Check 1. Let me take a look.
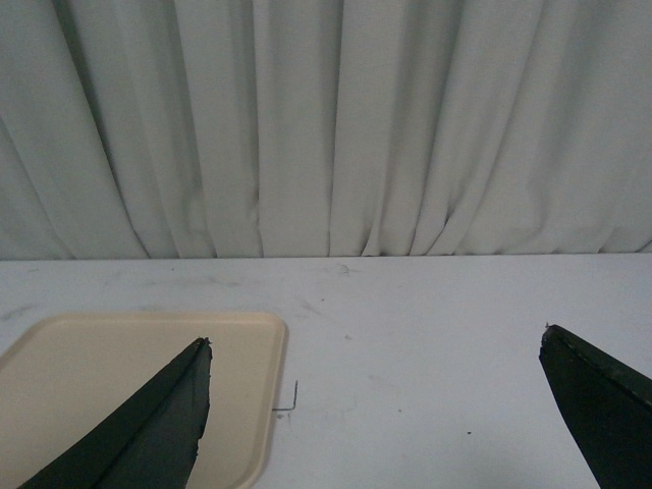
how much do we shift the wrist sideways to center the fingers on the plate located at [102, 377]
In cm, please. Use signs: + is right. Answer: -24.7
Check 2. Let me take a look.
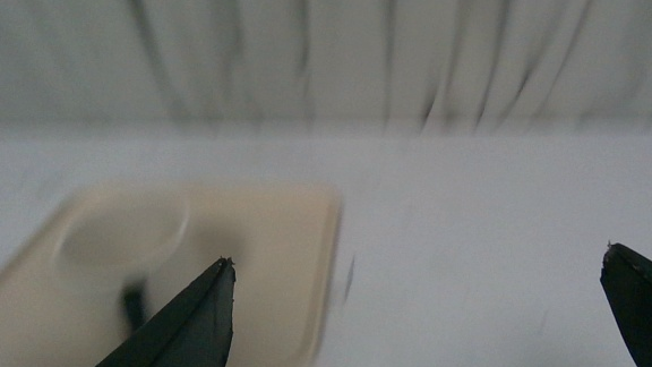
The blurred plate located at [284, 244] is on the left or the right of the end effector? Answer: left
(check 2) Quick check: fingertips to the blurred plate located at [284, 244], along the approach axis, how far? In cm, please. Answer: 25.9
